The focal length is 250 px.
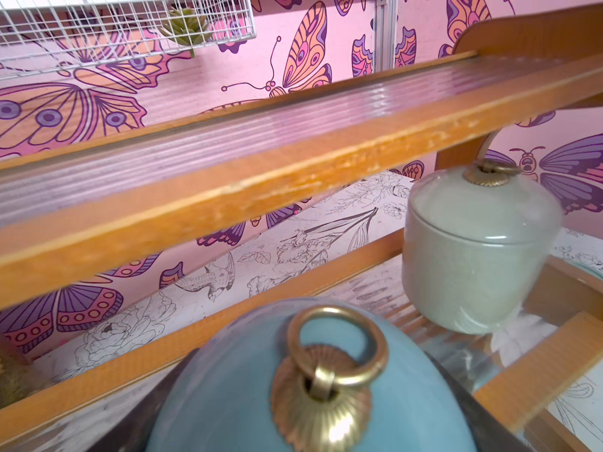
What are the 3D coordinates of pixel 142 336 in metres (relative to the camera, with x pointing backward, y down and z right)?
(-0.394, 0.156, -0.238)

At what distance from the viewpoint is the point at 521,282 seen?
0.443ft

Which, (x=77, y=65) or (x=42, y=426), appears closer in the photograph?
(x=42, y=426)

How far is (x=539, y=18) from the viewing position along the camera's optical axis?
13.3 centimetres

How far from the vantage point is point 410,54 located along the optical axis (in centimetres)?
57.4

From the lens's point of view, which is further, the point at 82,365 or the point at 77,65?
the point at 82,365

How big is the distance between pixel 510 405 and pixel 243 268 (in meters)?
0.41

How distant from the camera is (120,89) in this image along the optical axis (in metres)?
0.37

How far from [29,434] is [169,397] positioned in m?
0.17

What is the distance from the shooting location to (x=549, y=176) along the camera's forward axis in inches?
17.91

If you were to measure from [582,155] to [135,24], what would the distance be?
2.375ft

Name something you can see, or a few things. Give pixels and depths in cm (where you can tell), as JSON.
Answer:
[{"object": "blue jar", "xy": [227, 391]}, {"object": "shelf", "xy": [274, 172], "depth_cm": 5.7}]

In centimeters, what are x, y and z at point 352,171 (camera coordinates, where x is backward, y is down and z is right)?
(-6.4, -1.3, 1.3)

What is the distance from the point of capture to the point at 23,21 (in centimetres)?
29.4

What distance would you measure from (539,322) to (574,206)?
45.5 centimetres

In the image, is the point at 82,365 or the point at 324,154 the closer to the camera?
the point at 324,154

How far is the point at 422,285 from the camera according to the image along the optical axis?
0.16 metres

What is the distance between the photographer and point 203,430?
0.194 feet
